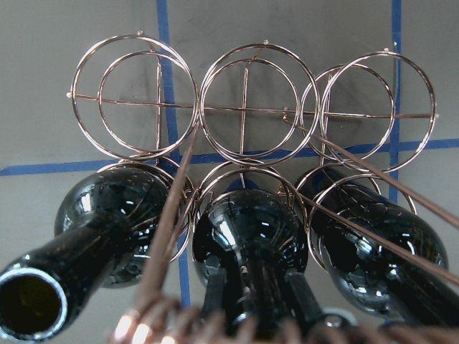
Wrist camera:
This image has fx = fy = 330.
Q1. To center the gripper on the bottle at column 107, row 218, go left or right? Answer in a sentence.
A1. To bring the tool in line with the bottle at column 107, row 218, nudge it left.

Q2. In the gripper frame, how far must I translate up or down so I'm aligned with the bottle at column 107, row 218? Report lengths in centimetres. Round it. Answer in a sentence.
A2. The vertical component of the bottle at column 107, row 218's offset from the gripper axis, in the wrist image, is 4 cm up.

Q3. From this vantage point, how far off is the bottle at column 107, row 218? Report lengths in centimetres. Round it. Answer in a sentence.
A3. The range from the camera to the bottle at column 107, row 218 is 16 cm.

